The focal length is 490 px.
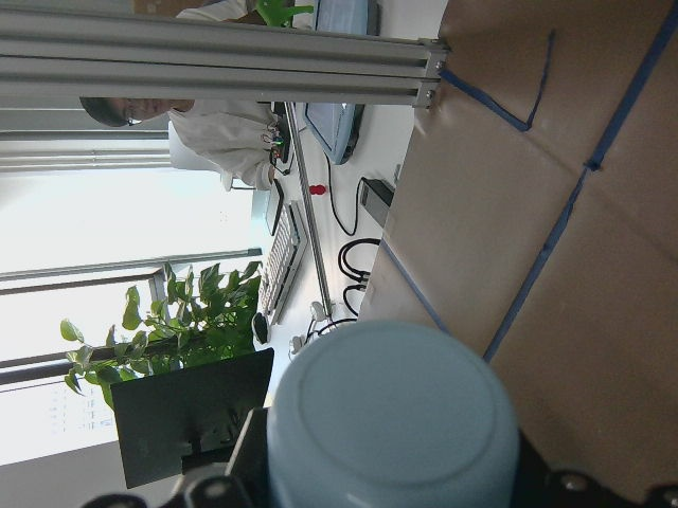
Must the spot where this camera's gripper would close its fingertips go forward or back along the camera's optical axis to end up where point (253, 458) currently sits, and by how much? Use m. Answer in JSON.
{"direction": "back", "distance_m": 0.036}

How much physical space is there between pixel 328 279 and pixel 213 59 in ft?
2.270

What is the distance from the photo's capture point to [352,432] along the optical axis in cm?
10.8

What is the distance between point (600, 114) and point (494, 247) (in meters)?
0.158

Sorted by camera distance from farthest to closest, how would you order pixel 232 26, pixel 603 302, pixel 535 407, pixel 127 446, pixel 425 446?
1. pixel 127 446
2. pixel 535 407
3. pixel 232 26
4. pixel 603 302
5. pixel 425 446

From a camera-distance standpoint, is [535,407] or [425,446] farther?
[535,407]

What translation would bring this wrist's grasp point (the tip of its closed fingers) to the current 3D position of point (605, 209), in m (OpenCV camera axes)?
(0.187, -0.092, 0.211)

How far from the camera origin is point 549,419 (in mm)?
441

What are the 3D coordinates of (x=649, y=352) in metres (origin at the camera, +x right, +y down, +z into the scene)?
(0.220, 0.071, 0.349)

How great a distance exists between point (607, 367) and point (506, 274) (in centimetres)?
12.4

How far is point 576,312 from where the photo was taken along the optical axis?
404 mm

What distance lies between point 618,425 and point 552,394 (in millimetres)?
64

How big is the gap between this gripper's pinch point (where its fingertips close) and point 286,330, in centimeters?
125.6

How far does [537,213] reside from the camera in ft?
1.415

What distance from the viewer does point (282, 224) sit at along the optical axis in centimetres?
125.1

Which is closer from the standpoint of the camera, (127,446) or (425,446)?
(425,446)

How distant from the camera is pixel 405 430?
0.109 meters

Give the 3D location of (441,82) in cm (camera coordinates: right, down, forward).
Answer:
(10.6, -18.3, 52.3)

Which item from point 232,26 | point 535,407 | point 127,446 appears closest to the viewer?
point 232,26

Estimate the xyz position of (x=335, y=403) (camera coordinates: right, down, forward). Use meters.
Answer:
(-0.001, 0.035, 0.115)

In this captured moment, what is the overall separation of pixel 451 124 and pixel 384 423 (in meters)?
0.462

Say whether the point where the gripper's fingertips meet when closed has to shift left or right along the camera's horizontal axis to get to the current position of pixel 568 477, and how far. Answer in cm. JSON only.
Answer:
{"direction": "right", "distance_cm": 3.9}

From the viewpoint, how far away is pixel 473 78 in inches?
19.18

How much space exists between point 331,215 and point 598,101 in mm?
688

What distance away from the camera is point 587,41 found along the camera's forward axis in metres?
0.370

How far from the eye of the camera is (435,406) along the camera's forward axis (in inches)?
4.47

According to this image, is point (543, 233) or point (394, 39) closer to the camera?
point (543, 233)
